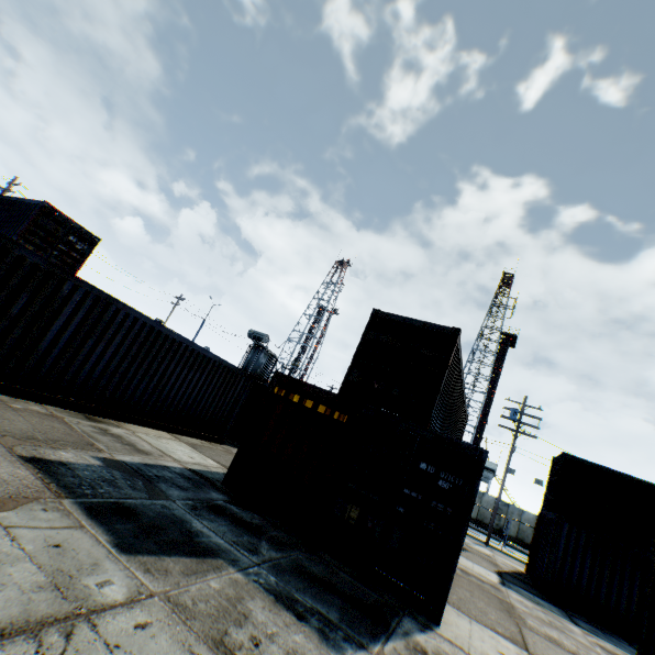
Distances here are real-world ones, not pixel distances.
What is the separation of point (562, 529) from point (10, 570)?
17.6m

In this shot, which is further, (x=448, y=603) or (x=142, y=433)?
(x=142, y=433)

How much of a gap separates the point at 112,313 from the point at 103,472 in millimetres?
4783

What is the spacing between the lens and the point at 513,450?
2265cm

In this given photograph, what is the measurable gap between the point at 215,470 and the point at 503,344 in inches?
1973

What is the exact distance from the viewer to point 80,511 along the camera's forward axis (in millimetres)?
4338

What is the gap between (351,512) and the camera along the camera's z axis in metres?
7.13

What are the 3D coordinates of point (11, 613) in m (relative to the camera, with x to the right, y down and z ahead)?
(-2.29, 2.08, 2.53)

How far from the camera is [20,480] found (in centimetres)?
441

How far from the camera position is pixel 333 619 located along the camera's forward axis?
4.53 m

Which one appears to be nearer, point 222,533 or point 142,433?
point 222,533

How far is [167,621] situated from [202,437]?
10.7 m

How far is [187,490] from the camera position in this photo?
22.6 feet

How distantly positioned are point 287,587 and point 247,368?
81.6ft

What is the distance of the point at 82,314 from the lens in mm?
8649

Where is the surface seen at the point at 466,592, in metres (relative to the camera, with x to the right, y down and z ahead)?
(3.45, 6.62, 8.75)

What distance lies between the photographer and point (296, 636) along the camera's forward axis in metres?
3.80

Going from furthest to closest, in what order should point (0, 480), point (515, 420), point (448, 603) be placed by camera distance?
point (515, 420), point (448, 603), point (0, 480)

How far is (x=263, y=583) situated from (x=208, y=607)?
1188 millimetres

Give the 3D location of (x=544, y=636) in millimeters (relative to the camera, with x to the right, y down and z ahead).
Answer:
(4950, 7078, 8038)

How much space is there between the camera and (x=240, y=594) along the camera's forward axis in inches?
163

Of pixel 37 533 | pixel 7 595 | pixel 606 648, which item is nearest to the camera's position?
pixel 7 595

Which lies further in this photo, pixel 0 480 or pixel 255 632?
pixel 0 480
